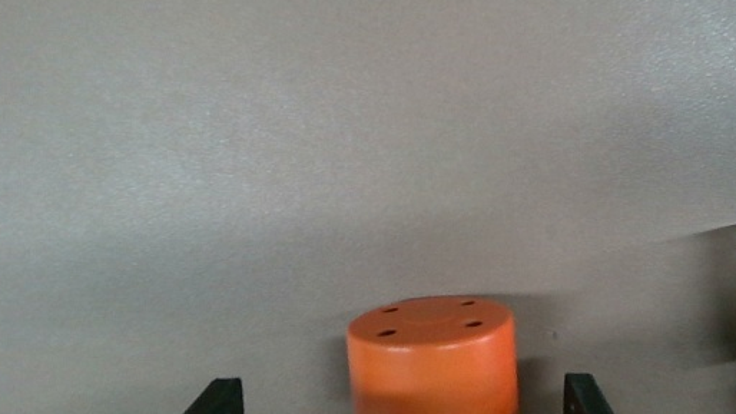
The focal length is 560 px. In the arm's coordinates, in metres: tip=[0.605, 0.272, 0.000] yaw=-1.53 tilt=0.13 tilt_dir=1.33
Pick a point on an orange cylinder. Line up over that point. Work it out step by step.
Orange cylinder: at (431, 360)
Spot straight below the gripper: (406, 389)
Gap right in the picture ~ 0.012 m
Gap up in the picture ~ 0.021 m
Picture right, in the arm's axes = (cos(yaw), sin(yaw)) = (cos(-1.53), sin(-1.53)) = (0.041, -0.999)
Picture up, in the arm's axes = (-sin(yaw), cos(yaw)) = (0.999, 0.041)
Move = gap right * picture right + gap up * picture up = 0.012 * (0.041, -0.999) + 0.021 * (0.999, 0.041) = (0.021, -0.011) m
New position = tip + move = (0.605, 0.272) + (0.021, -0.011) = (0.626, 0.261) m
Distance to move = sqrt(0.021**2 + (-0.011)**2) = 0.024 m
Lined up to begin with (within 0.02 m)? 0.024 >= 0.02, so no
